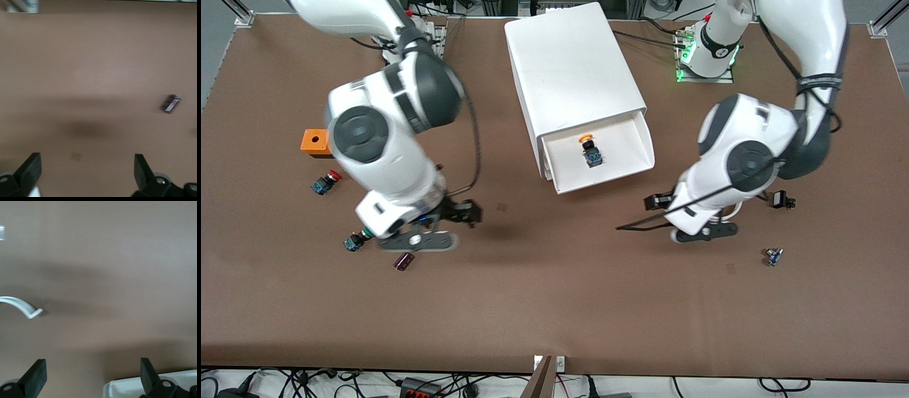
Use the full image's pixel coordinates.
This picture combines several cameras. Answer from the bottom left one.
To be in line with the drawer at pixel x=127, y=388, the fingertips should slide 74 mm right.
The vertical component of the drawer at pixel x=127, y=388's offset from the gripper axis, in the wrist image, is 196 mm down.
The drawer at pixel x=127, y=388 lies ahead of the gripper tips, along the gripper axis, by 248 mm.
